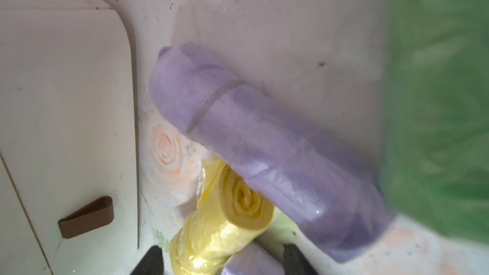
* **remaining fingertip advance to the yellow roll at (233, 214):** 18 millimeters
